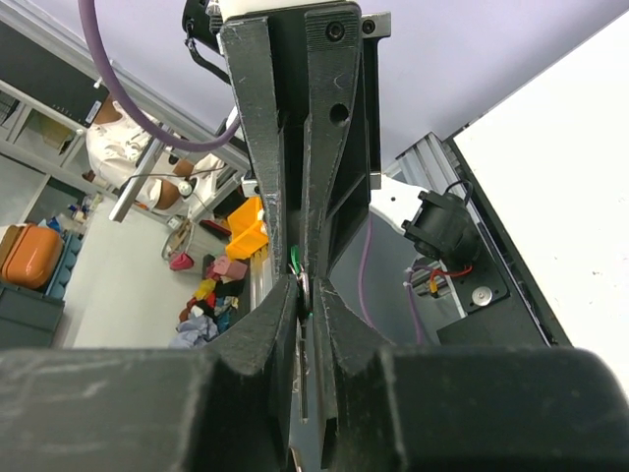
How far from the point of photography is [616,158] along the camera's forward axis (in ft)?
1.70

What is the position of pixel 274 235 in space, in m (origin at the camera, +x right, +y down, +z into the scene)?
(-0.016, 0.000, 0.162)

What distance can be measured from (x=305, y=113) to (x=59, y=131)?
293.0 cm

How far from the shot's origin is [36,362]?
3.3cm

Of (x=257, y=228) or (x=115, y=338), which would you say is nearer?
(x=257, y=228)

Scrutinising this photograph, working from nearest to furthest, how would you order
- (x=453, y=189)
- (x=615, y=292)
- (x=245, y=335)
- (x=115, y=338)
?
(x=245, y=335), (x=615, y=292), (x=453, y=189), (x=115, y=338)

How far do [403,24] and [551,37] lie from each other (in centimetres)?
27.3

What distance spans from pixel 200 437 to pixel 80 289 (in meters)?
2.54

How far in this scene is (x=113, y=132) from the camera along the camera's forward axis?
53.59 inches

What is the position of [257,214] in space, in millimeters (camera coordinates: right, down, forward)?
(-142, -52, 1010)

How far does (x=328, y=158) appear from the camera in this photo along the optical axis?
15.9cm

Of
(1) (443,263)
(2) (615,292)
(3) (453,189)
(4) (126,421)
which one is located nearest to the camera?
(4) (126,421)

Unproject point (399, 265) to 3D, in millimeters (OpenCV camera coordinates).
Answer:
(159, 57, 709)

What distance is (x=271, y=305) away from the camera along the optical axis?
0.11 meters

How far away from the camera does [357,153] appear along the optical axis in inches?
7.37

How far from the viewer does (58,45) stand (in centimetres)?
56.7

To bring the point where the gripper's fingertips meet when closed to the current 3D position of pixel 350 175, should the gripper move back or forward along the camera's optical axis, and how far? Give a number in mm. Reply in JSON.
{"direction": "forward", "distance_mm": 40}

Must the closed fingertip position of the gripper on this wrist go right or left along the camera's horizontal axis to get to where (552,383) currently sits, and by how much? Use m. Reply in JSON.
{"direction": "right", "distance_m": 0.023}

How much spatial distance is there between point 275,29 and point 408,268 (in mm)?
581

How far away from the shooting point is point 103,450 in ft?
0.09

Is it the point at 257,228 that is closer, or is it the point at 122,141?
the point at 257,228

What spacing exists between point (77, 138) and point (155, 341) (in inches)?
55.44

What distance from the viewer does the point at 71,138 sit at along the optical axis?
253.8 centimetres

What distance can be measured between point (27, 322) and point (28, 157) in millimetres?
1281

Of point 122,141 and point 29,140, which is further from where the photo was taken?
point 29,140

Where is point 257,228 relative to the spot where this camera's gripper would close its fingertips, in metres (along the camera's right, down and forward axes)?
(-0.139, -0.034, 0.845)

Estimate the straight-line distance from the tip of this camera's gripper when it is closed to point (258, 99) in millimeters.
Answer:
80
